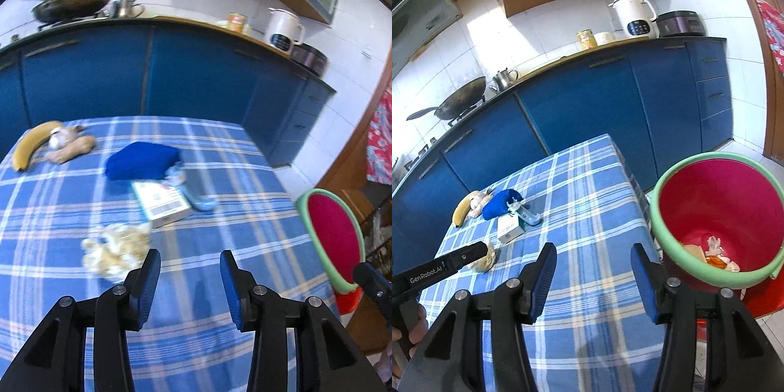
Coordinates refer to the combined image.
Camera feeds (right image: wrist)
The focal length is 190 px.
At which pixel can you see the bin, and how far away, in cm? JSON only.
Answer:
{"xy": [722, 217], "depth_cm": 34.5}

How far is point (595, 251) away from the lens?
22.1cm

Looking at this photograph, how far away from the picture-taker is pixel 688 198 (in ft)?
1.113

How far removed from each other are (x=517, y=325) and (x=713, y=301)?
86 millimetres

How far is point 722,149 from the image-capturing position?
40.27 inches

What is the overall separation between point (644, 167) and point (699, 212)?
58.2cm

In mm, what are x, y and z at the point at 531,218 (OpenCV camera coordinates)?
(-98, 38, 308)

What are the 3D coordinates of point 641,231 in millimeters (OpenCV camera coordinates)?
(65, 43, 215)

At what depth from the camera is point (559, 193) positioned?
346 millimetres

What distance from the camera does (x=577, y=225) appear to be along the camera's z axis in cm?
26.7

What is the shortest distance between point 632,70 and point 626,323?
82.5cm

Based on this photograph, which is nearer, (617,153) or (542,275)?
(542,275)

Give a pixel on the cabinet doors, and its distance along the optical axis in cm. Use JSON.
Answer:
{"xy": [590, 99], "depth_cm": 66.0}

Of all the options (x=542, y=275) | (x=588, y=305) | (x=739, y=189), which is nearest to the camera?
(x=542, y=275)

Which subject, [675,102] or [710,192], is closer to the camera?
[710,192]

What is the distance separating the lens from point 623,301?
0.160m

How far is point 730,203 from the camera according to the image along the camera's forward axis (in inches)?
12.19

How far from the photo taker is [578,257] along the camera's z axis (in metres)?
0.225

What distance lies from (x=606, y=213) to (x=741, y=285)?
0.209 m
